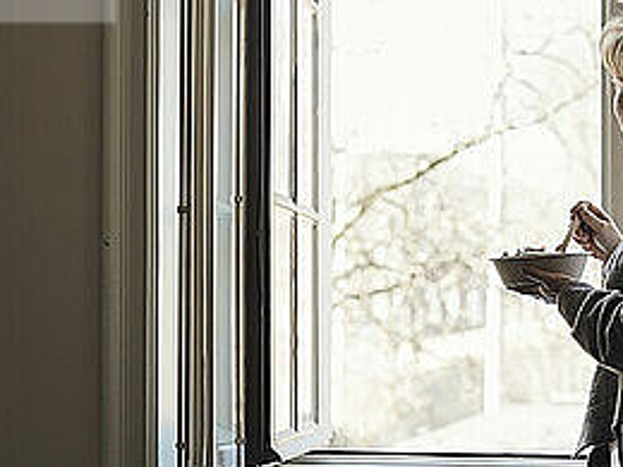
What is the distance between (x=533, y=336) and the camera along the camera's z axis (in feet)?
14.9

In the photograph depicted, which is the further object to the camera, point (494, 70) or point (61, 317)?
point (494, 70)

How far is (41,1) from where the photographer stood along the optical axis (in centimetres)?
352

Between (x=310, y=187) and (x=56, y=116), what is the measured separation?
20.8 inches

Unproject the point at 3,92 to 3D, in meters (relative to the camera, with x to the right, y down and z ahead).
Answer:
(-0.59, -0.27, 3.51)

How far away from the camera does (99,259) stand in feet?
11.2

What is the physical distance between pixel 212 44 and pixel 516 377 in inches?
62.6

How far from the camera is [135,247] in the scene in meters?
3.38

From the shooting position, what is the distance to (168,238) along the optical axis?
3.39 m

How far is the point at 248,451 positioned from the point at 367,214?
1.18 meters

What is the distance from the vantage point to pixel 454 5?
403cm

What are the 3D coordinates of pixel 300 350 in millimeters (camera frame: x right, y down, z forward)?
(-21, 233, 3554)

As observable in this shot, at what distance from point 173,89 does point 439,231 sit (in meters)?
1.19

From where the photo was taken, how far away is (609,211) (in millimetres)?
3406

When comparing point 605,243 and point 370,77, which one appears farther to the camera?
point 370,77

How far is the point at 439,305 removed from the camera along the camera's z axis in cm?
454

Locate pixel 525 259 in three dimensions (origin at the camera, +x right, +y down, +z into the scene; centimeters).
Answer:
(35, 4, 289)

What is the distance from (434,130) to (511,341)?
74 cm

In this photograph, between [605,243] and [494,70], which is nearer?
[605,243]

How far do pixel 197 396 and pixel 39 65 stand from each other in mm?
736

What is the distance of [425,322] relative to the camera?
4.52m
